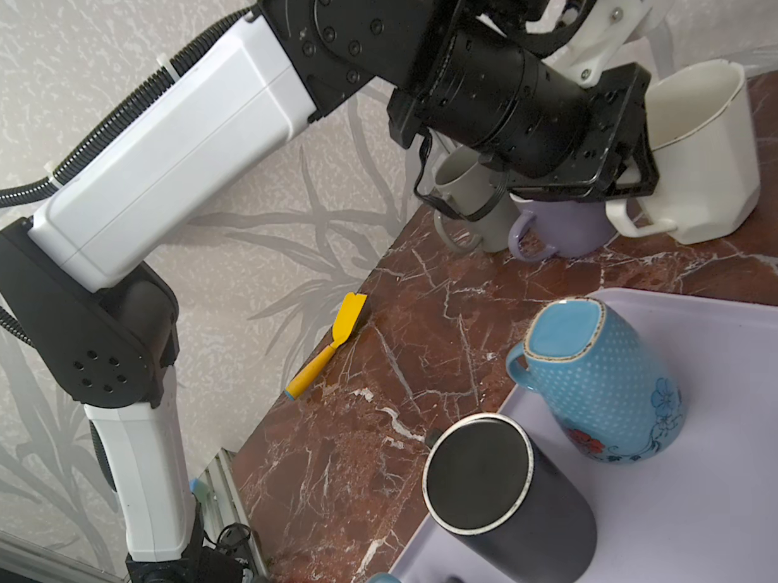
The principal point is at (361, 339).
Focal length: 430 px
<question>x, y, z in centimeters of the red flower decal relative to the camera (x right, y down, z forward)?</question>
<answer>(17.6, 6.5, 31.1)</answer>
